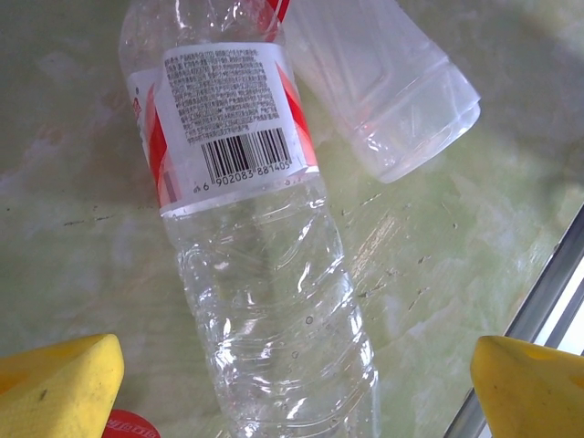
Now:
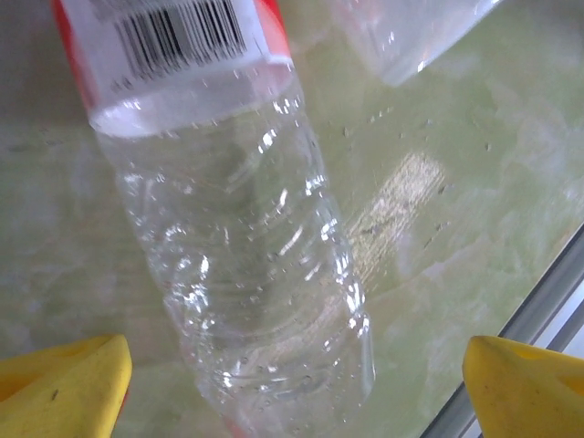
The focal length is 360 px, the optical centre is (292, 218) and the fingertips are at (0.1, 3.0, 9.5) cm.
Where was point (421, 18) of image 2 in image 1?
[411, 142]
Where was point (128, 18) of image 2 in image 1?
[212, 141]
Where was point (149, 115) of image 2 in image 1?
[217, 210]
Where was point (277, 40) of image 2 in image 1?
[311, 155]
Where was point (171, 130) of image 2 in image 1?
[232, 222]
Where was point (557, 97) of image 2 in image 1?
[503, 187]
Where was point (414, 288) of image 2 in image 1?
[401, 346]
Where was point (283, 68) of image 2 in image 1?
[315, 176]
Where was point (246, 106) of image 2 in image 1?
[291, 204]
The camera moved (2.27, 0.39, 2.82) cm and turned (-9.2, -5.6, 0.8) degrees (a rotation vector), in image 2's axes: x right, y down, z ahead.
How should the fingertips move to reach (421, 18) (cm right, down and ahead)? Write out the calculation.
In image 1: (411, 142)
Lens distortion: small
Corrected for the turn = (411, 142) rotated by (9.2, 5.6, -0.8) degrees = (457, 72)
Shift in y = 72 - 18 = 54 px
Pixels from centre = 72 - 218 = -146 px
Depth = (focal length * move down - pixels from centre * move ahead) / shift = (360 * 0.39 - (-146) * 2.82) / 54 = (140.4 - (-411.72)) / 54 = 552.12 / 54 = 10.2 cm
Right of the camera = (x - centre x) * depth / focal length = (421 - 292) * 10.2 / 360 = 3.7 cm
Down from the camera = (y - centre y) * depth / focal length = (18 - 218) * 10.2 / 360 = -5.7 cm
Offset = (right, down, depth) - fingertips = (3.7, -5.7, 10.2) - (0.1, 3.0, 9.5) = (3.6, -8.7, 0.7) cm
If I closed now, would that point be between the fingertips? no
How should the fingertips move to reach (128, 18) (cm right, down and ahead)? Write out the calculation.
In image 1: (212, 141)
Lens distortion: small
Corrected for the turn = (212, 141) rotated by (9.2, 5.6, -0.8) degrees = (244, 81)
Shift in x = 244 - 128 = 116 px
Pixels from centre = 244 - 292 = -48 px
Depth = (focal length * move right - pixels from centre * move ahead) / shift = (360 * 2.27 - (-48) * 2.82) / 116 = (817.2 - (-135.36)) / 116 = 952.56 / 116 = 8.2 cm
Right of the camera = (x - centre x) * depth / focal length = (128 - 292) * 8.2 / 360 = -3.7 cm
Down from the camera = (y - centre y) * depth / focal length = (18 - 218) * 8.2 / 360 = -4.6 cm
Offset = (right, down, depth) - fingertips = (-3.7, -4.6, 8.2) - (0.1, 3.0, 9.5) = (-3.8, -7.6, -1.3) cm
If I closed now, would that point be between the fingertips? no
